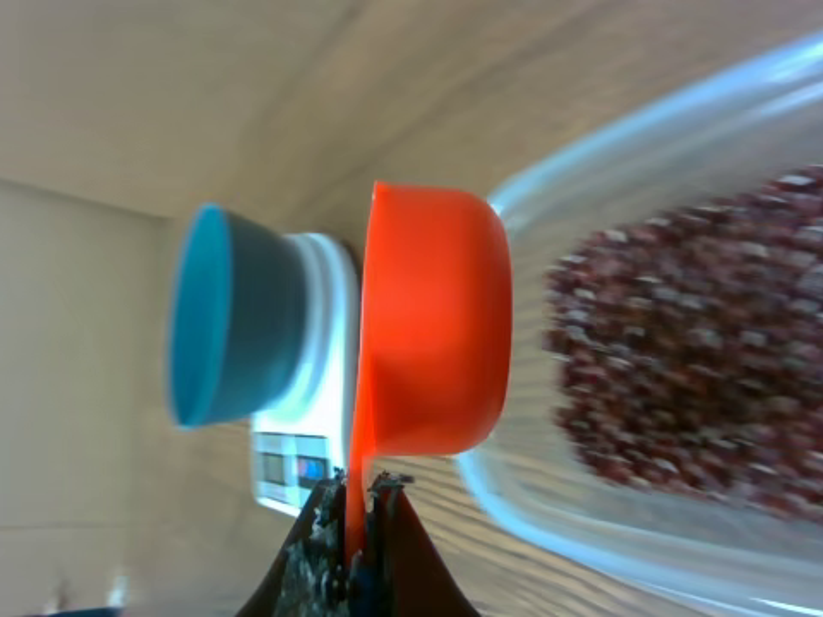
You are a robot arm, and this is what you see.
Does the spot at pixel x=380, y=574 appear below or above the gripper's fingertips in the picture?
below

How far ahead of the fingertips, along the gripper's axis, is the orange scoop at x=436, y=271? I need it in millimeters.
26 mm

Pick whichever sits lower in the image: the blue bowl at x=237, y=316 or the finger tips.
the finger tips

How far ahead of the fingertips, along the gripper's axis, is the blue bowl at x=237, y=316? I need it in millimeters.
241 mm

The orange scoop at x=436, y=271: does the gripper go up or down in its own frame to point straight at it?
up

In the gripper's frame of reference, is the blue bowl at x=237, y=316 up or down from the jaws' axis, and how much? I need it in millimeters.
down: 79 mm

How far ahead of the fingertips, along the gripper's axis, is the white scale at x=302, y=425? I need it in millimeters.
271 mm

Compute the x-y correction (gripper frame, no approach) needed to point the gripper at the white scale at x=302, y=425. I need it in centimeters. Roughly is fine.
left: 5 cm, down: 18 cm

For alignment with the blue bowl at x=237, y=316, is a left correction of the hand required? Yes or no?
yes

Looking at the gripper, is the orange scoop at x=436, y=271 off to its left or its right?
right

